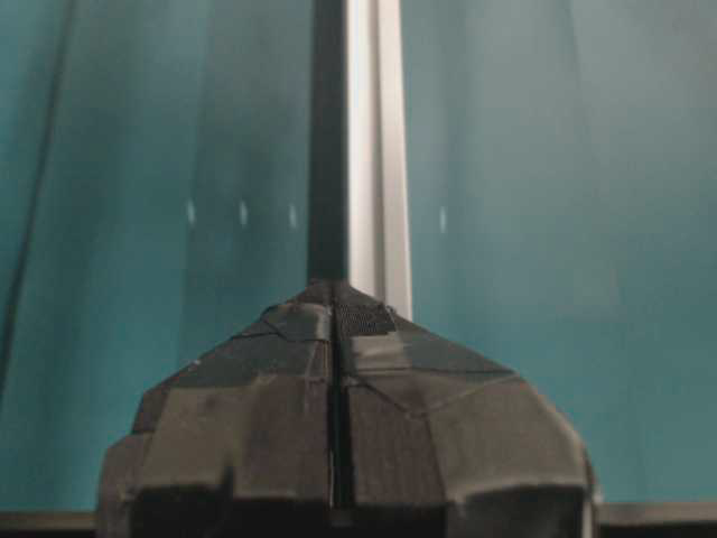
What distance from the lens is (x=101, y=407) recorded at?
1.214ft

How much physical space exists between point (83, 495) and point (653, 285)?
13.07 inches

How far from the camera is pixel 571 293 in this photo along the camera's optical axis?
0.410m

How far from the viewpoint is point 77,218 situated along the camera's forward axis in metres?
0.415

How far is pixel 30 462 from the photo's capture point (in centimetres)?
35.5

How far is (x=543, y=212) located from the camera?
1.417 feet

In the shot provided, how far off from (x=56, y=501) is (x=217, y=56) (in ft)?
0.924

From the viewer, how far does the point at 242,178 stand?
0.427 metres

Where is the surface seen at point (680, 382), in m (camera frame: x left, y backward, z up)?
(-0.183, -0.386, -0.066)

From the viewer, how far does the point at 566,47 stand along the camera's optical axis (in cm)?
48.3

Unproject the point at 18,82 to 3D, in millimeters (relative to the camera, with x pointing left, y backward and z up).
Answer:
(209, -455, 115)

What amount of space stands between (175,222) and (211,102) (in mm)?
85

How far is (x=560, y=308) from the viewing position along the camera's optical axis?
0.406 metres

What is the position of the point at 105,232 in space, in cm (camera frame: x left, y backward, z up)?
(13.8, -41.2, 1.7)

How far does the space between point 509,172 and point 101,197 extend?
0.247 metres

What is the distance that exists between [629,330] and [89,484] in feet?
0.986

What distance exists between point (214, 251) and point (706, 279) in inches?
11.34

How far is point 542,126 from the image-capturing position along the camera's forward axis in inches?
18.00
